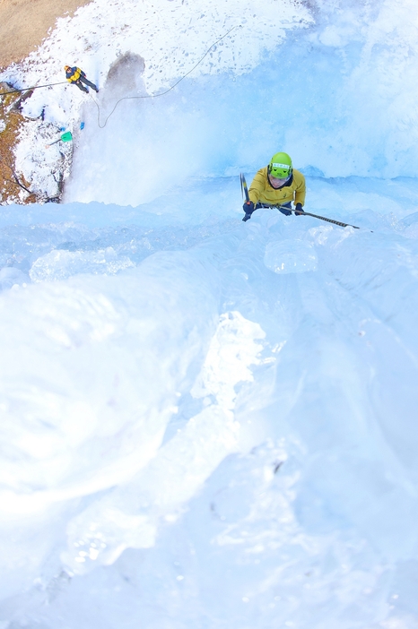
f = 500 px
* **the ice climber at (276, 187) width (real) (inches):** 22.0
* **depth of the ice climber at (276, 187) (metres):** 4.730
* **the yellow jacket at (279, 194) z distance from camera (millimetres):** 4865
